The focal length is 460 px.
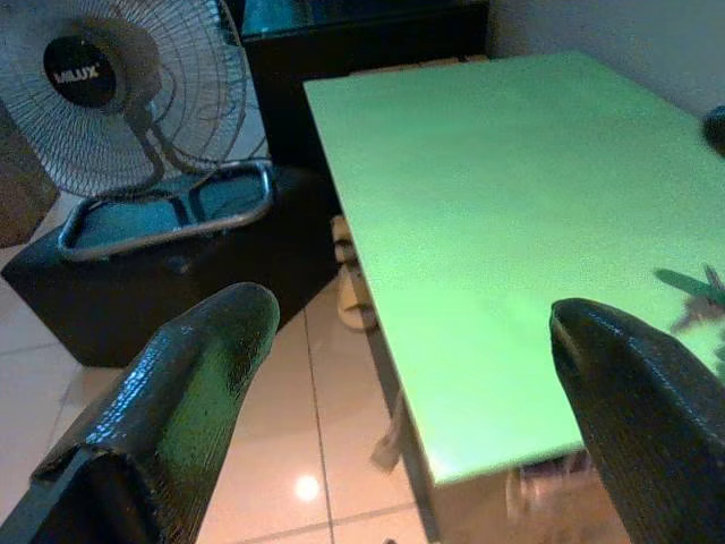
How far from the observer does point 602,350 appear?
3.25 inches

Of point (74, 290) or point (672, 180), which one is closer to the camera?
point (672, 180)

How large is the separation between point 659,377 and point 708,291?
341mm

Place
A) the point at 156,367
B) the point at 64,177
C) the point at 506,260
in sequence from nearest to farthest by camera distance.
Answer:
the point at 156,367
the point at 506,260
the point at 64,177

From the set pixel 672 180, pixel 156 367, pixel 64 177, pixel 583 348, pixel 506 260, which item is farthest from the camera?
pixel 64 177

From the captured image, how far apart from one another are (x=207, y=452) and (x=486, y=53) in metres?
1.096

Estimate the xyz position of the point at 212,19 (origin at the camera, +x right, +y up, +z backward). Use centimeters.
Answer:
(-22.5, 37.0, -66.4)

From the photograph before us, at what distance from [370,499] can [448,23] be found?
0.914 m

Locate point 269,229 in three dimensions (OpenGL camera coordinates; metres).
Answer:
(-0.184, 0.084, -0.863)

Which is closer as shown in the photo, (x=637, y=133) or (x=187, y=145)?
(x=637, y=133)

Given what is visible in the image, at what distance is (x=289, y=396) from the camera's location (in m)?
0.902

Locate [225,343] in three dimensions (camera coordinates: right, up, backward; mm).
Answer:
(-24, -12, -79)

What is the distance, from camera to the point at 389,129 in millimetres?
547

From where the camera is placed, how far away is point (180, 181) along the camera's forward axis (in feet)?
2.991

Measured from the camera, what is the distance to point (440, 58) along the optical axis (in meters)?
0.979

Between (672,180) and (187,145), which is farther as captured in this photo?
(187,145)

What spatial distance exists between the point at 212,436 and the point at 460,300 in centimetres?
29.3

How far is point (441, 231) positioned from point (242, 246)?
50.9 cm

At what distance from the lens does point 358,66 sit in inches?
37.46

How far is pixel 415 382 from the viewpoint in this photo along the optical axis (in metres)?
0.305

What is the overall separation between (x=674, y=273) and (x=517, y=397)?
6.87 inches

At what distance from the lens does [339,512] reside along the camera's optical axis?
75.9 centimetres

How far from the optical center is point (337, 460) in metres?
0.814
